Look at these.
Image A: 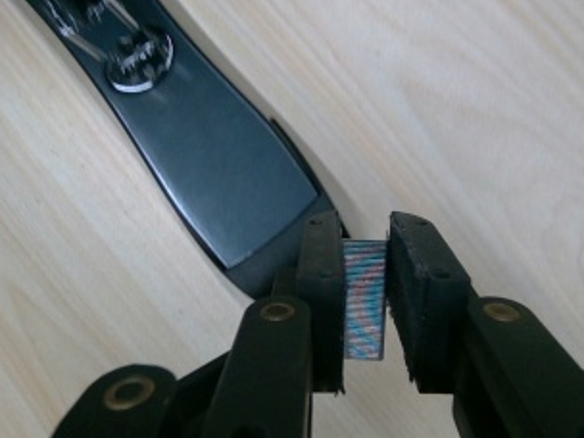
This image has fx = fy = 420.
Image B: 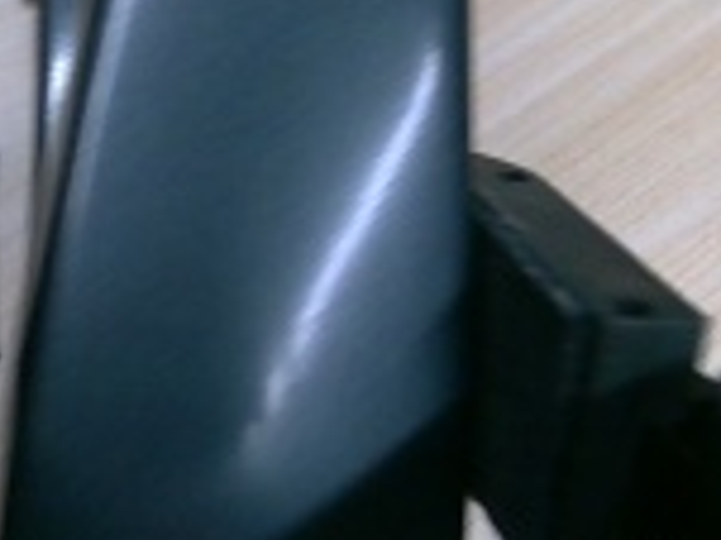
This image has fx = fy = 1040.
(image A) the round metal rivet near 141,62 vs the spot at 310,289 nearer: the spot at 310,289
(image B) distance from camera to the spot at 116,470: 0.083 meters
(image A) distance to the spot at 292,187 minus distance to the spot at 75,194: -0.030 meters
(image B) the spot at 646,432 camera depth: 0.084 meters
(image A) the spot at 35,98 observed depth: 0.184 meters
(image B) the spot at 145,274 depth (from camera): 0.086 meters
